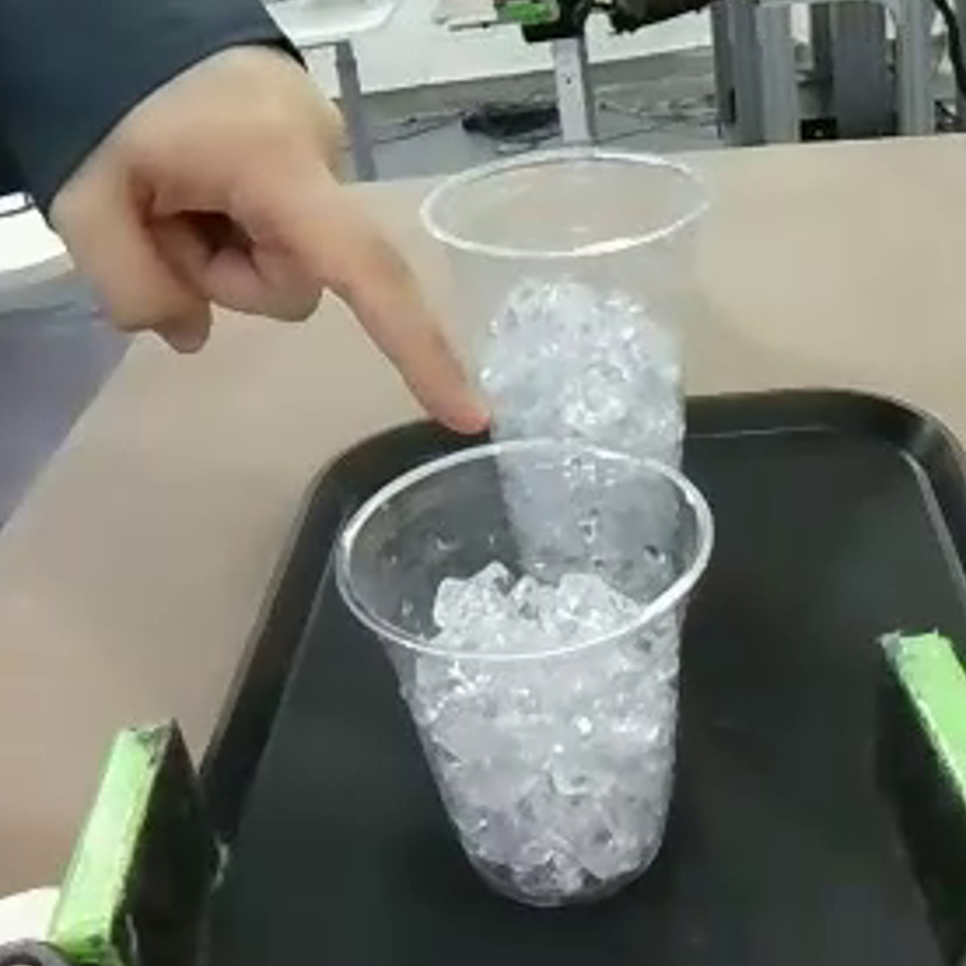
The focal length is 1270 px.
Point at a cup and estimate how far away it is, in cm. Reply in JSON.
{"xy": [572, 666], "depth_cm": 27.9}
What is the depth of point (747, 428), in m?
0.537
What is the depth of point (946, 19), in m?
2.120
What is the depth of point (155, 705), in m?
0.429
